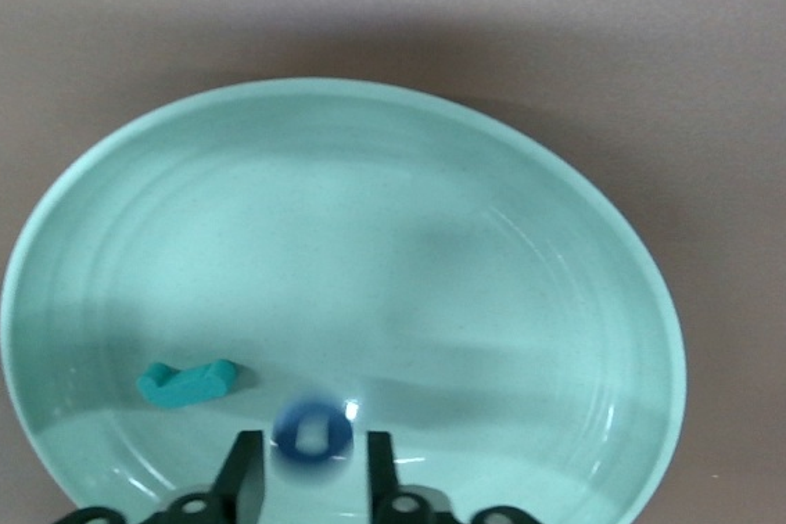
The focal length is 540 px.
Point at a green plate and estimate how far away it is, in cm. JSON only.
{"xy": [496, 237], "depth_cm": 15.1}
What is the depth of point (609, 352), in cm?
15.5
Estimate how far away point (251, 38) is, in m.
0.14
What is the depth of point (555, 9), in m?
0.13
